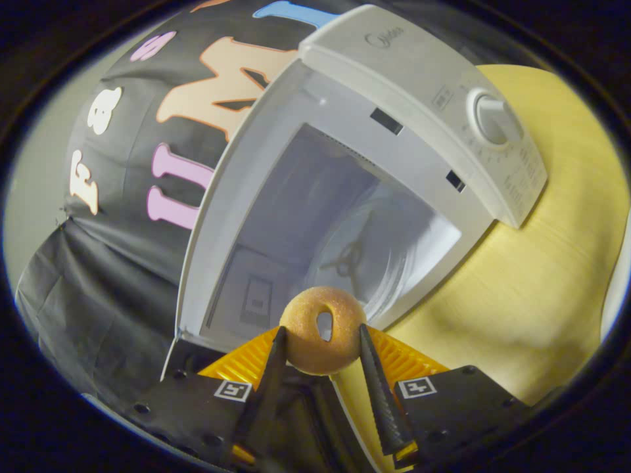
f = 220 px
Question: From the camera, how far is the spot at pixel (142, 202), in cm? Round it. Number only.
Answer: 49

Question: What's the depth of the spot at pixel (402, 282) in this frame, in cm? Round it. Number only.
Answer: 20

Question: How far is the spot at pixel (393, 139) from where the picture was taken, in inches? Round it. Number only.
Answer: 5

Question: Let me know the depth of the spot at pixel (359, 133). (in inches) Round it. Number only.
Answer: 4

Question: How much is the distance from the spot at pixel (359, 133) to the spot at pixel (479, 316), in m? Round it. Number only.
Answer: 0.20

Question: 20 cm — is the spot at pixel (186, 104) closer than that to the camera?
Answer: no

